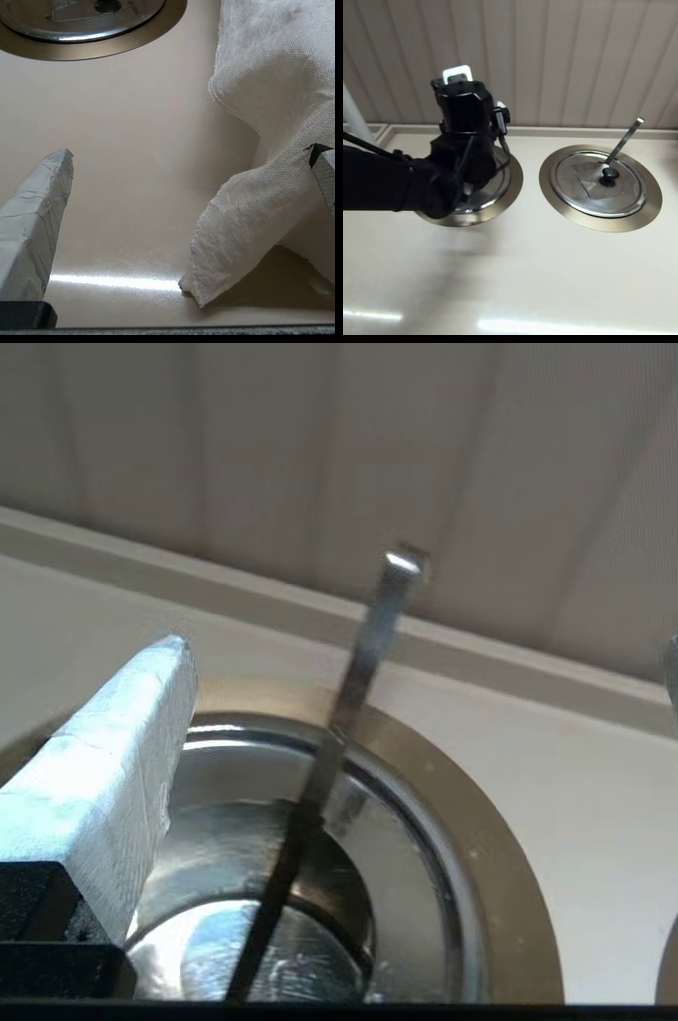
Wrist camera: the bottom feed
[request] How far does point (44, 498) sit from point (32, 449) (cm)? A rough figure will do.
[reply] Around 3 cm.
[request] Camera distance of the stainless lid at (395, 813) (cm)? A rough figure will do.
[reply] The camera is 32 cm from the stainless lid at (395, 813).
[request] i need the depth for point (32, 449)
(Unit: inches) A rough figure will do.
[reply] The depth is 15 in.
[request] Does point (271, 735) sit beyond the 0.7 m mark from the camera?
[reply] Nope
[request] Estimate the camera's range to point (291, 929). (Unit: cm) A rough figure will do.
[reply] Roughly 27 cm.
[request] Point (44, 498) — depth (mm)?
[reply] 414 mm from the camera.
